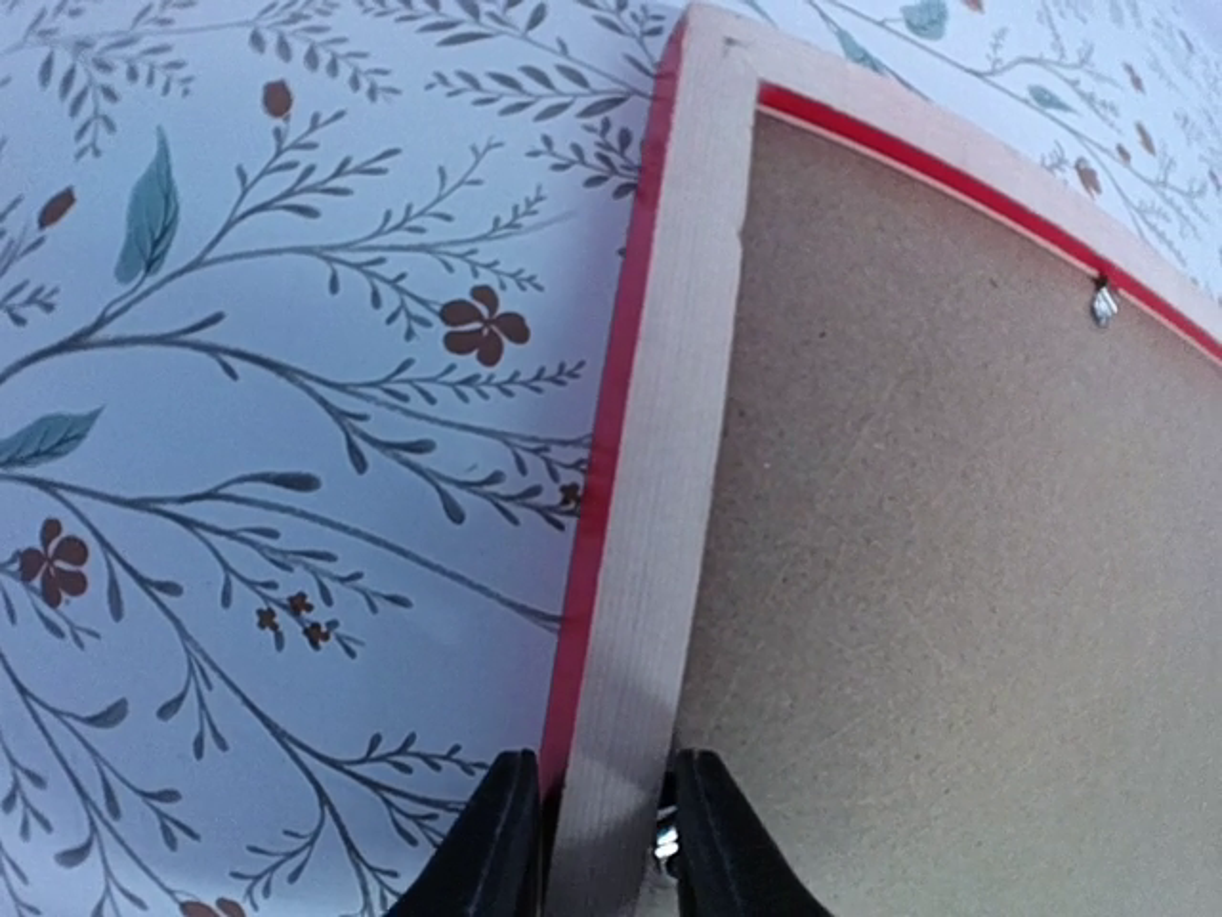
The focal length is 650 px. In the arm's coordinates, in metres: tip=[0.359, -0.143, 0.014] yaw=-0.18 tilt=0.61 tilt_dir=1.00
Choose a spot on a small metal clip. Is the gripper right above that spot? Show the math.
Small metal clip: at (1104, 306)
Spot straight below the gripper: (607, 778)
Offset right in the image: about 0.140 m
Offset up in the image: about 0.093 m
Image right, in the arm's axes = (cos(yaw), sin(yaw)) = (cos(-0.18), sin(-0.18)) = (0.984, -0.179)
Image up, in the arm's axes = (-sin(yaw), cos(yaw)) = (0.179, 0.984)
Move = offset right * image right + offset up * image up = 0.140 * (0.984, -0.179) + 0.093 * (0.179, 0.984) = (0.154, 0.066) m
Target = tip + move = (0.359, -0.143) + (0.154, 0.066) = (0.513, -0.077) m
Length of the move = sqrt(0.154^2 + 0.066^2) = 0.168 m
Lined up (within 0.02 m)? 0.168 >= 0.02, so no
